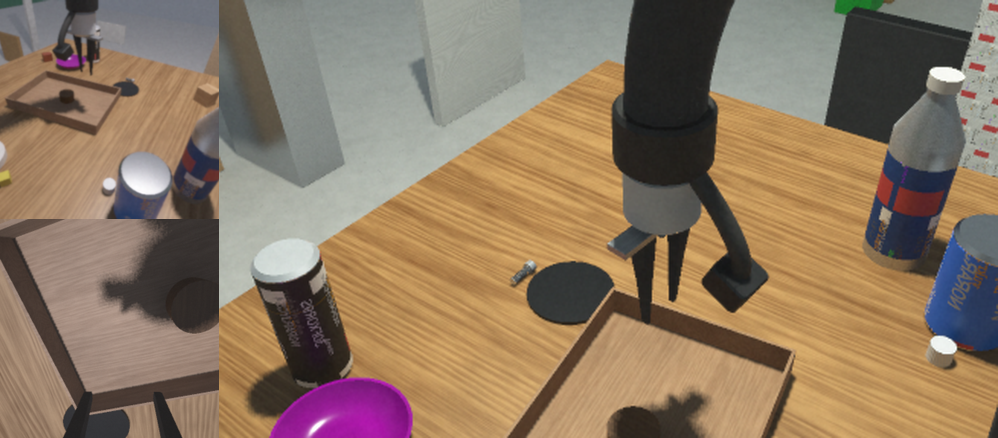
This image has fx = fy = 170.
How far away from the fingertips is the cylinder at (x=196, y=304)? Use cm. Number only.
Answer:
9.4
